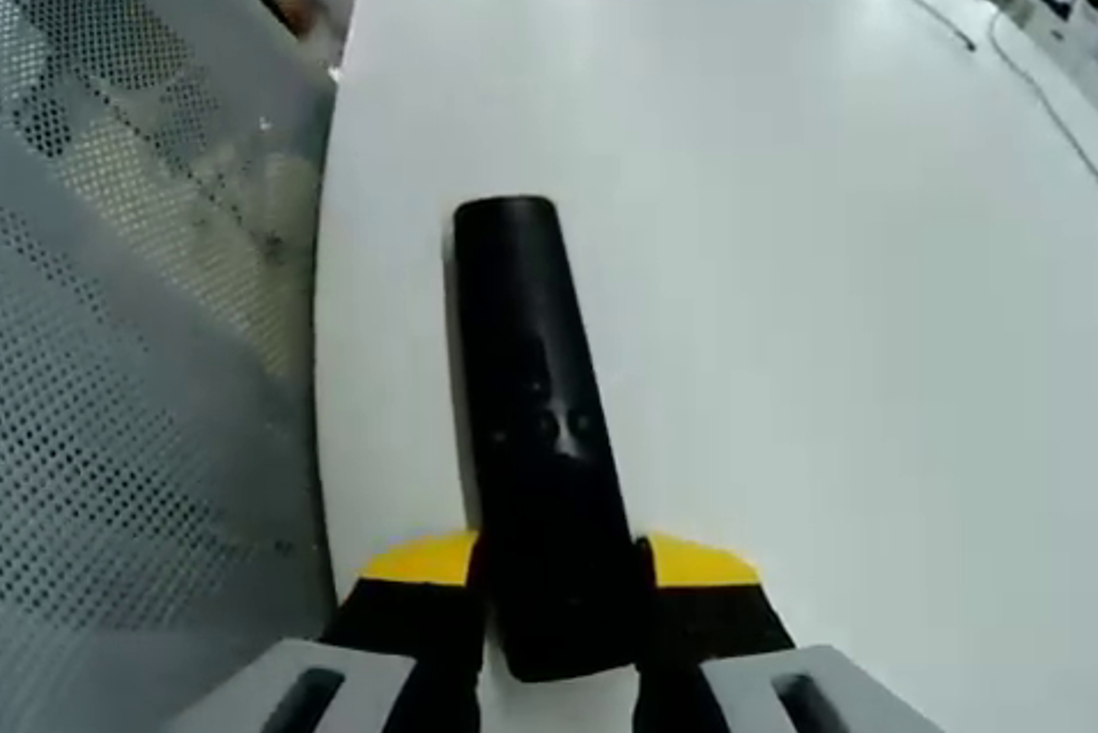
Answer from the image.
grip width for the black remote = 1.4 inches
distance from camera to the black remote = 4.2 inches
